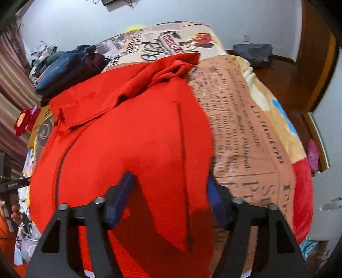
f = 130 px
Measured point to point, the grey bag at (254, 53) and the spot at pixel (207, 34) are 83.0 centimetres apart.
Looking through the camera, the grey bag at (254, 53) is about 85.2 centimetres away.
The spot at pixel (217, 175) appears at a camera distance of 10.8 centimetres.
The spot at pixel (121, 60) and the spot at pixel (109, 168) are 43.1 centimetres apart.
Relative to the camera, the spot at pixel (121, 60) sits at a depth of 39.0 centimetres.
